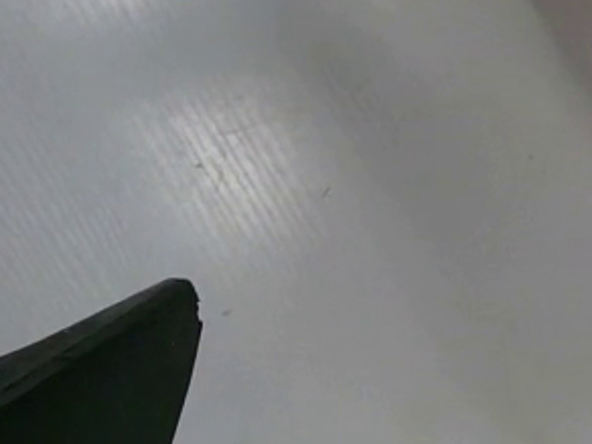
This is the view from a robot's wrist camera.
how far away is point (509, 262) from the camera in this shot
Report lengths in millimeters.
Somewhere near 324 millimeters.

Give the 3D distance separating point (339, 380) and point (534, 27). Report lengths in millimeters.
Best guess: 175 millimeters.

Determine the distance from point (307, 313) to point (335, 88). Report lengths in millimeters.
Close to 94 millimeters.

